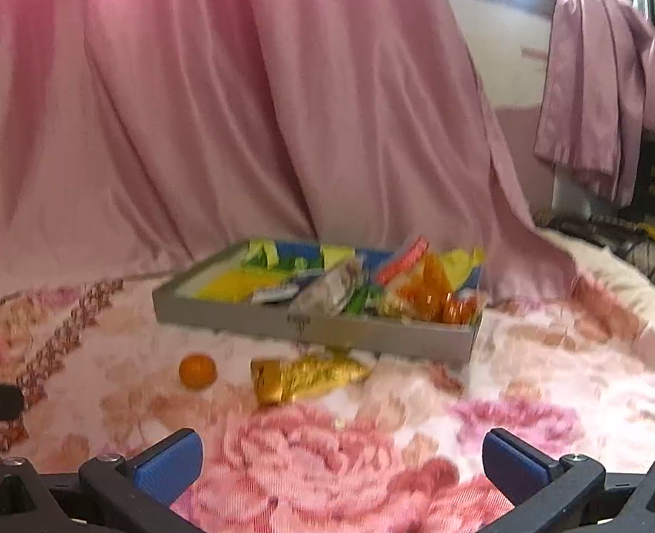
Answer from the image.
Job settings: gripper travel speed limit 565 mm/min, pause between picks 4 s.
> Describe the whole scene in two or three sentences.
A shallow grey box holding colourful packets sits on a pink floral cloth, with a pink curtain hanging behind it. A small round orange item and a shiny gold packet lie in front of the box. The two jaws of a gripper, with blue pads, show at the bottom of the view.
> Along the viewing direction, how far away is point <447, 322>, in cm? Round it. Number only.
39
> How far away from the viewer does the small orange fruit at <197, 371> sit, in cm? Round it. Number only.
35
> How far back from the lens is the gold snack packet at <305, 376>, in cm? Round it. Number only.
36
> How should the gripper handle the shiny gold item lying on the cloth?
Close the jaws gently around its middle so the wrapper isn't crushed or torn.
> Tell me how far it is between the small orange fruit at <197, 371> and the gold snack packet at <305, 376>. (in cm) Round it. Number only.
9
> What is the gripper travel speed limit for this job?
The gripper travel speed limit is 565 mm/min.
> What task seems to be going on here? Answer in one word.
Tidying
